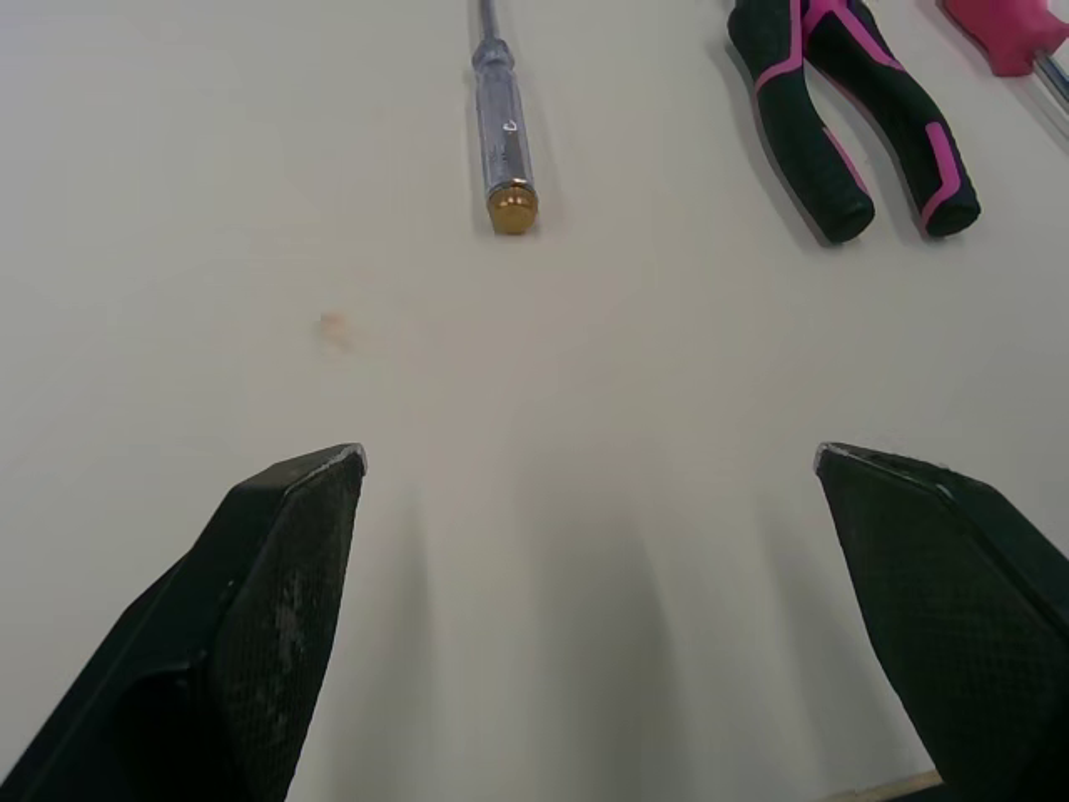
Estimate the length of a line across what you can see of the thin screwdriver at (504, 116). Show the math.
True span ≈ 1.4 cm
Opposite edges: (477, 121), (523, 113)
Span in the image = sqrt((523 - 477)^2 + (121 - 113)^2) = 47 px
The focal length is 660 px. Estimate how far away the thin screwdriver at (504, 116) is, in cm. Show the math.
Depth = focal length * true span / span in the image = 660 * 1.4 / 47 = 19.7 cm
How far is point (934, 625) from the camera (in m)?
0.07
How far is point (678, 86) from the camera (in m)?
0.22
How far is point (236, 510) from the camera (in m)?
0.07
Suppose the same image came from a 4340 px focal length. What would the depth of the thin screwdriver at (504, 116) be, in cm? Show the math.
Depth = focal length * true span / span in the image = 4340 * 1.4 / 47 = 129.3 cm
